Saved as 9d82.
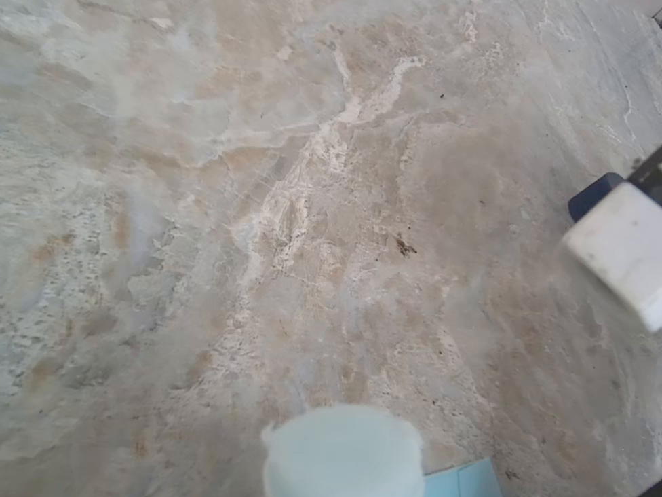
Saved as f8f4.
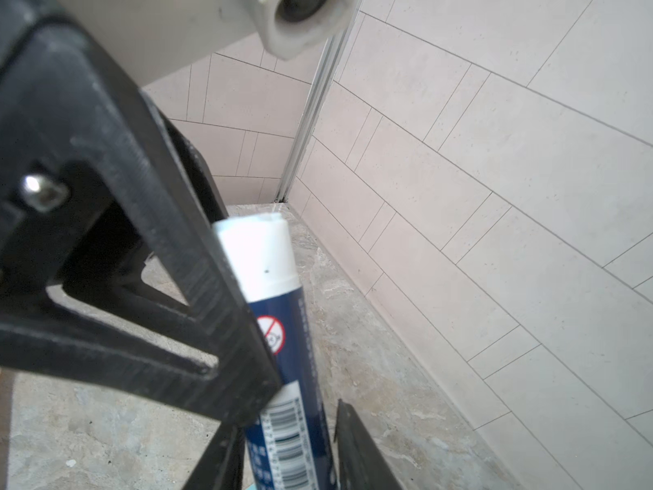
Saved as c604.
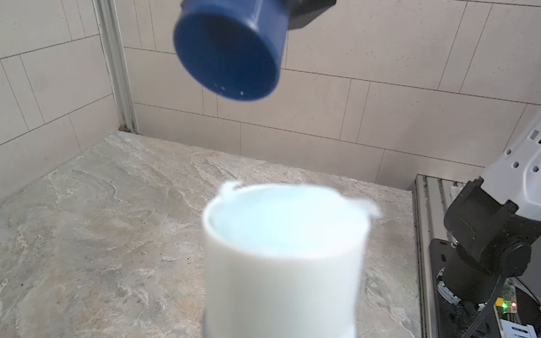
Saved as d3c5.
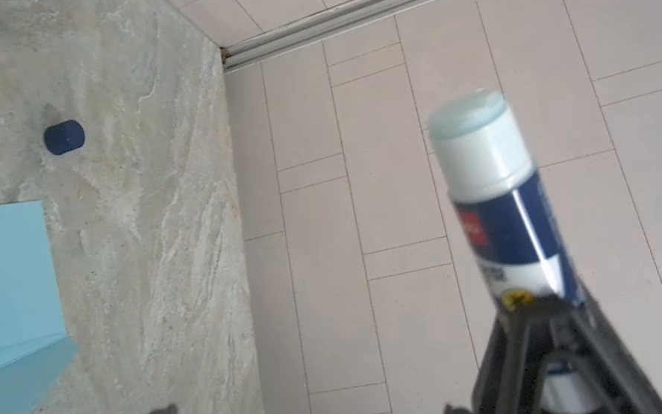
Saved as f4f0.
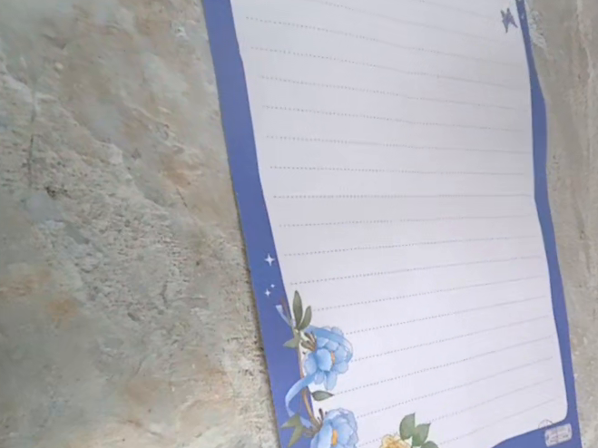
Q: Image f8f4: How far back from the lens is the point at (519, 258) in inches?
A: 20.1
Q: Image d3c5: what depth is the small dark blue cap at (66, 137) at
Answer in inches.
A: 17.0
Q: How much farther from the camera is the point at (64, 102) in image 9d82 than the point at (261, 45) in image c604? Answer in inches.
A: 2.8
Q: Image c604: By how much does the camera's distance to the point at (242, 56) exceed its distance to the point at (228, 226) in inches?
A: 1.6
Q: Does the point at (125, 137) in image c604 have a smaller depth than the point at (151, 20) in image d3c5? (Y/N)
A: N.
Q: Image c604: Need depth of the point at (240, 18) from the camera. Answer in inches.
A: 3.1
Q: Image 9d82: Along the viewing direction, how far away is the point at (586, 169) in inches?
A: 12.0
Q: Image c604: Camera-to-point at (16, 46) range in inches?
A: 23.9
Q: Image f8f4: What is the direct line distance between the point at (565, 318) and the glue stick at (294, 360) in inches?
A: 22.1
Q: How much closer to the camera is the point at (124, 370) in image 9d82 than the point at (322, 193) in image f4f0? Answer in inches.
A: 4.1
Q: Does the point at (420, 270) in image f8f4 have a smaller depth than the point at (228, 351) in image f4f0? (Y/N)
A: N.
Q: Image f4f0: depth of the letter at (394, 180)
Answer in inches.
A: 9.7
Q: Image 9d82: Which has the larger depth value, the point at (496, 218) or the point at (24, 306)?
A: point at (496, 218)
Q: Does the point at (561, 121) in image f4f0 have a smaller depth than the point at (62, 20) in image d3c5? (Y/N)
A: Y.
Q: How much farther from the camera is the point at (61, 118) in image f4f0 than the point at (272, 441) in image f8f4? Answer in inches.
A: 4.6
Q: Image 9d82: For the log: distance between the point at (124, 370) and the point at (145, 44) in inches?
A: 4.8
